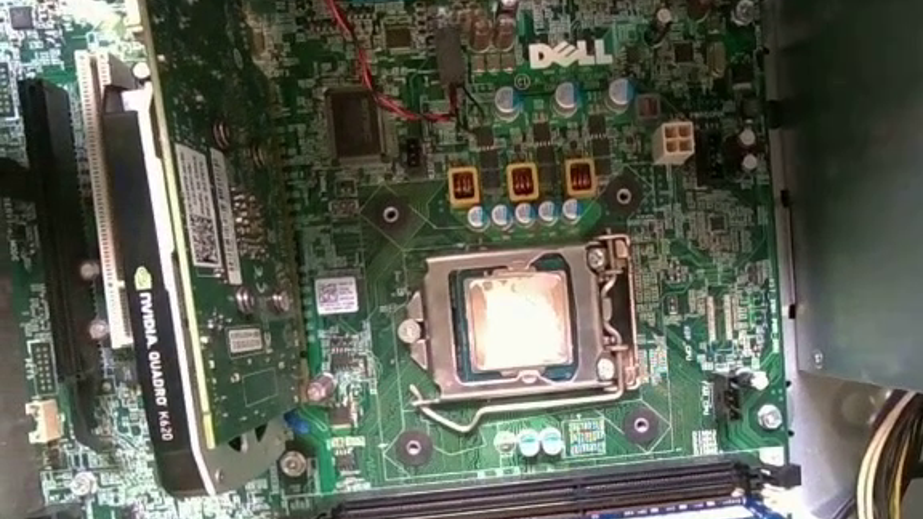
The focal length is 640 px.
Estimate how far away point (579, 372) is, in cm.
20.3
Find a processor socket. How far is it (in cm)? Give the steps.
Position in the image: (507, 324)
Edges: (411, 349), (634, 321)
Size in pixels = sqrt((634 - 411)^2 + (349 - 321)^2) = 225 px
Actual size ≈ 7.2 cm
Depth = focal length * actual size / size in pixels = 640 * 7.2 / 225 = 20.5 cm
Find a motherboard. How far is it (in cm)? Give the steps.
Position in the image: (382, 231)
Edges: (24, 343), (778, 298)
Size in pixels = sqrt((778 - 24)^2 + (343 - 298)^2) = 755 px
Actual size ≈ 24.3 cm
Depth = focal length * actual size / size in pixels = 640 * 24.3 / 755 = 20.6 cm
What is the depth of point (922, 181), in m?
0.150
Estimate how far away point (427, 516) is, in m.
0.202
